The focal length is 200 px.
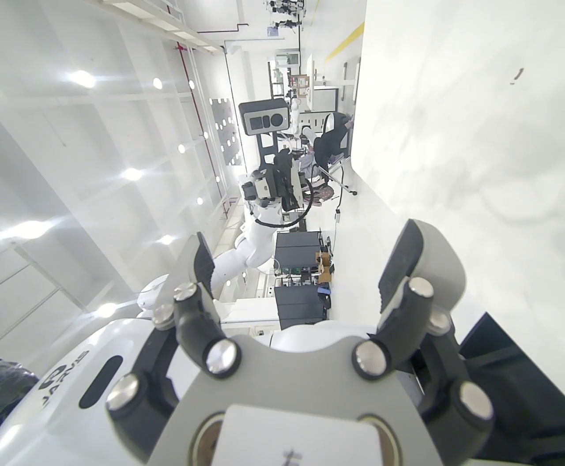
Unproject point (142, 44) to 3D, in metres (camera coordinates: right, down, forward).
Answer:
(-3.904, -4.322, 4.890)

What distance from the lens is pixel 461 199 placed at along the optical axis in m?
0.226

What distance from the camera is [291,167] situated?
8.40 inches

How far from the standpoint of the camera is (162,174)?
5.182 m

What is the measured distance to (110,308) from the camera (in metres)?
4.051

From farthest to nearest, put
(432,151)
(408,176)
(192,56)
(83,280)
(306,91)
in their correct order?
(192,56) → (83,280) → (306,91) → (408,176) → (432,151)

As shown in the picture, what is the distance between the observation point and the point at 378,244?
2.028m

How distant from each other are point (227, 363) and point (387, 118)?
0.455 metres

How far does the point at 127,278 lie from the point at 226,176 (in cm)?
424.4

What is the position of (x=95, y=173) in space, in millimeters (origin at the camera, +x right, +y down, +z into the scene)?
(-4056, -888, 3912)

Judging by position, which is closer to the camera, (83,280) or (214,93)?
(83,280)

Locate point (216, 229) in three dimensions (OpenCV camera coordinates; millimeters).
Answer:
(-2969, 426, 7050)

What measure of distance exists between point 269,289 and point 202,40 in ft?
24.718

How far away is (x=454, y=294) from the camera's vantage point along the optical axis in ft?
0.249

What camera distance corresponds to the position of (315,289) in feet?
15.090

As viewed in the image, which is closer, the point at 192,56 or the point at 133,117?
the point at 133,117

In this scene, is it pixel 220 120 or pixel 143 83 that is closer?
pixel 143 83

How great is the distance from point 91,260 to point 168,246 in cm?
153.9

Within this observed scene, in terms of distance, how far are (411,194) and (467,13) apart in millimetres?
213

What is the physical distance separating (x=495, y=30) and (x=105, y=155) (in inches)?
229.42

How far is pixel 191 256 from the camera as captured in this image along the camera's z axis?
9.9cm

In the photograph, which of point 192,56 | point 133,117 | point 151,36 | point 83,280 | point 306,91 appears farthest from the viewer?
point 192,56

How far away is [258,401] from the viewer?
5.1 cm
